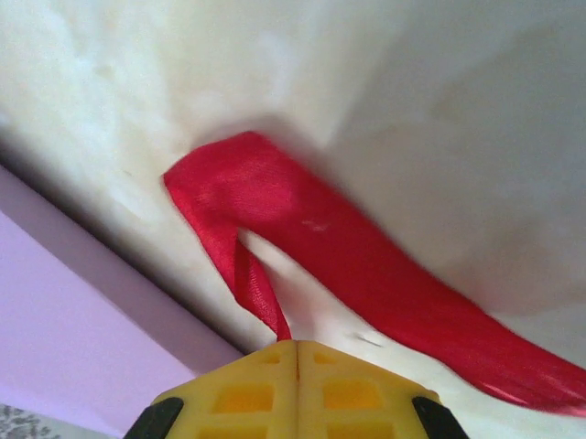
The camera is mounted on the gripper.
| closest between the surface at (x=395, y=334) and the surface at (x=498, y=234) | The surface at (x=498, y=234) |
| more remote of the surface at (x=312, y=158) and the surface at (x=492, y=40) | The surface at (x=312, y=158) |
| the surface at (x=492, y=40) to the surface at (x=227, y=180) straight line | 59 millimetres |
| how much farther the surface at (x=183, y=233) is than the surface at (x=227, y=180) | 29 millimetres |
